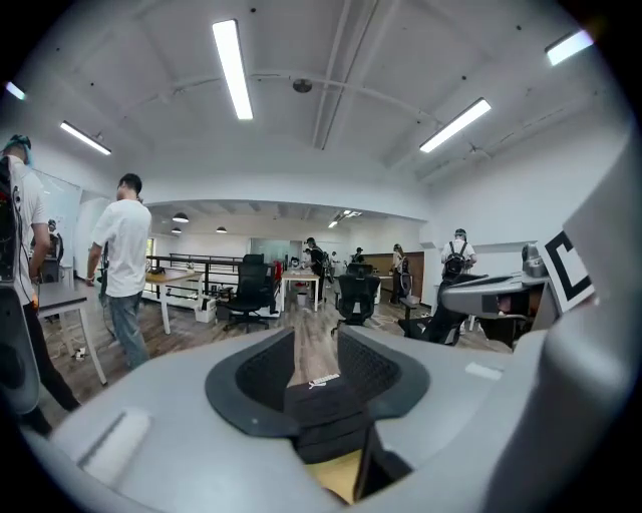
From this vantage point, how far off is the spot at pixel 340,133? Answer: The spot at pixel 340,133 sits about 231 cm away.
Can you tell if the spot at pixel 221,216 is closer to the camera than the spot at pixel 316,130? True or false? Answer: false
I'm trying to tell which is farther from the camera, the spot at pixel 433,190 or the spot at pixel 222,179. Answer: The spot at pixel 433,190, it's more distant.
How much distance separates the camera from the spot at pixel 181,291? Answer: Depth: 259 cm.
